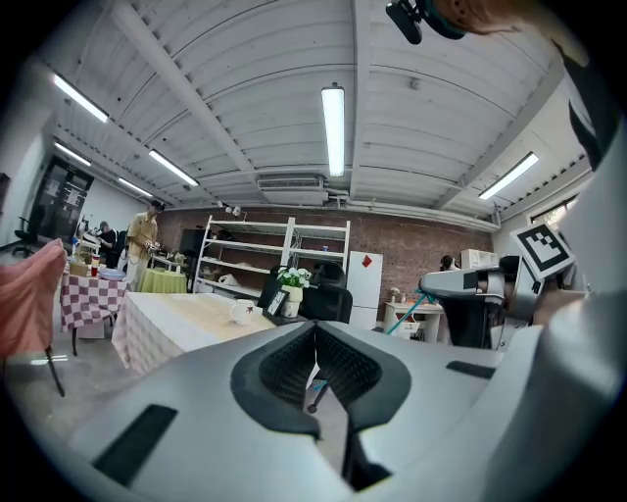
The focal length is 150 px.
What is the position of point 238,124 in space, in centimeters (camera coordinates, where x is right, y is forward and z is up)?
(-104.4, 155.3, 175.9)

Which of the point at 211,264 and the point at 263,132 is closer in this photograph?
the point at 263,132

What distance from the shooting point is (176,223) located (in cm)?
373.5

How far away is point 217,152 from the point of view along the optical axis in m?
2.077

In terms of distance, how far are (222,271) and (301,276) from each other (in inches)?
111.51

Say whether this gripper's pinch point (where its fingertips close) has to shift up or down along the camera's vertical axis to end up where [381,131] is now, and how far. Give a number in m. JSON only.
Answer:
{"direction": "up", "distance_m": 1.556}

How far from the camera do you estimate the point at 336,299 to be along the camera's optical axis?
0.891 metres

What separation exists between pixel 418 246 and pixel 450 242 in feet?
2.840

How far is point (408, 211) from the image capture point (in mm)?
2586

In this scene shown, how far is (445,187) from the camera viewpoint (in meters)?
2.111

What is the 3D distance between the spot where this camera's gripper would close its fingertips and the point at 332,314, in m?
0.914

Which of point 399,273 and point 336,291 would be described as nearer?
point 336,291

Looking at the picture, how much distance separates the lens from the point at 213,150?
2018 millimetres

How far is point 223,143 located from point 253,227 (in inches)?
63.32

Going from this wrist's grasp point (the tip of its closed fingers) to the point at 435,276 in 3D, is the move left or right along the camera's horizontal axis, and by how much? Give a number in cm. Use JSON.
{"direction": "right", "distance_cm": 14.7}

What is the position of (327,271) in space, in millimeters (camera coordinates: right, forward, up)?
(97, 1020, -145)

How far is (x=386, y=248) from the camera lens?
9.170ft

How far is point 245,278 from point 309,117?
3042mm

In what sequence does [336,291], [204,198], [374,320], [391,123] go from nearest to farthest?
[336,291], [391,123], [374,320], [204,198]

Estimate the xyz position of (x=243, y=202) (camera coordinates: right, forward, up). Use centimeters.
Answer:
(-177.1, 343.5, 121.0)

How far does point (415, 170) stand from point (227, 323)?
2929 mm

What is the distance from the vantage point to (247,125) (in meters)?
1.586

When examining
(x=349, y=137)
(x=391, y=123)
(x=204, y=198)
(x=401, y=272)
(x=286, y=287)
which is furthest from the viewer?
(x=204, y=198)

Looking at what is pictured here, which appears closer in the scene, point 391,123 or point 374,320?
point 391,123

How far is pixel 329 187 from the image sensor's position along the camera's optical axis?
2.847 metres

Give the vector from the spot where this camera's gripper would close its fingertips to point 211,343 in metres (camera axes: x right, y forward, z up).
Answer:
(-0.302, 0.222, -0.214)

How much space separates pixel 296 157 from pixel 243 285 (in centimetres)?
267.2
